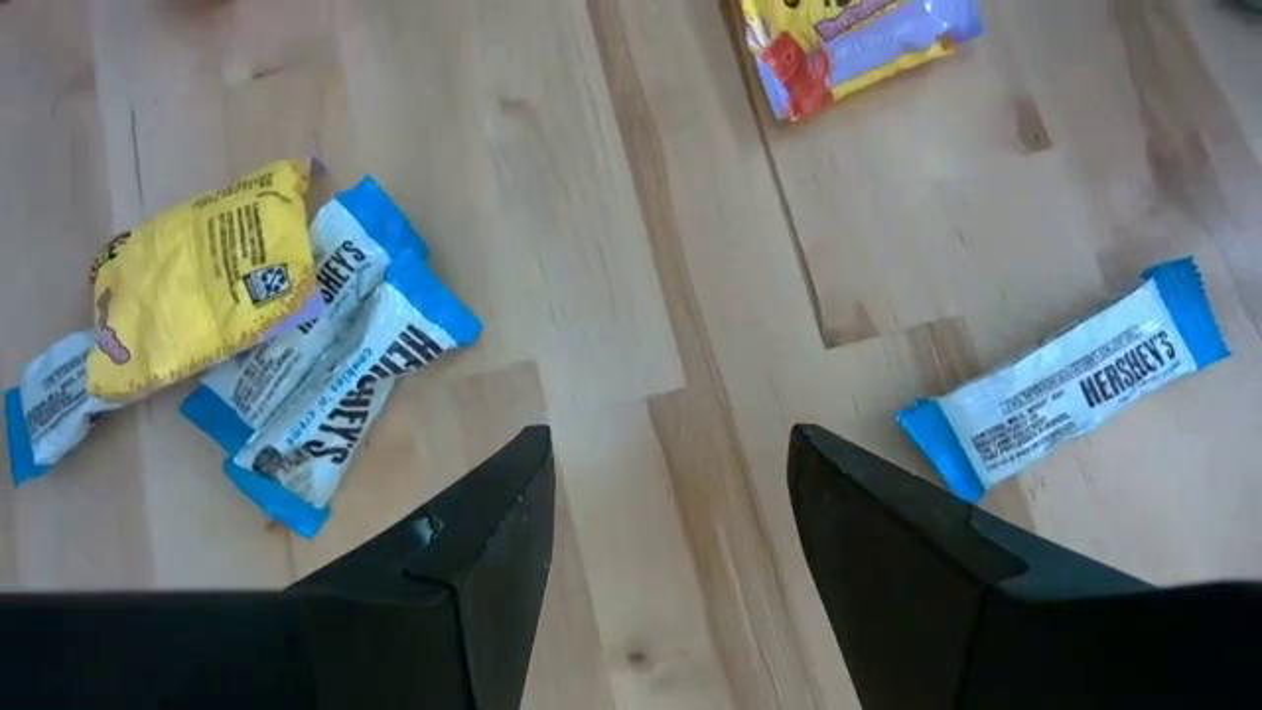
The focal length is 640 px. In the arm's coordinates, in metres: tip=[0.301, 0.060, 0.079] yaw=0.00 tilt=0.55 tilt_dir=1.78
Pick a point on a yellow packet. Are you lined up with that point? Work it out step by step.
Yellow packet: pixel (196, 277)
Spot straight below the gripper: (701, 462)
Gap right in the image ≈ -0.140 m
Gap up in the image ≈ 0.051 m
Image right, in the arm's axes = (cos(yaw), sin(yaw)) = (cos(0.00), sin(0.00)) = (1.000, 0.000)
Image up, in the arm's axes = (-sin(yaw), cos(yaw)) = (0.000, 1.000)
Move = gap right × image right + gap up × image up = -0.140 × (1.000, 0.000) + 0.051 × (0.000, 1.000) = (-0.140, 0.051) m
Target = tip + move = (0.301, 0.060) + (-0.140, 0.051) = (0.161, 0.111) m
Distance to move = √((-0.140)² + 0.051²) = 0.149 m
Lined up (within 0.02 m)? 0.149 ≥ 0.02, so no
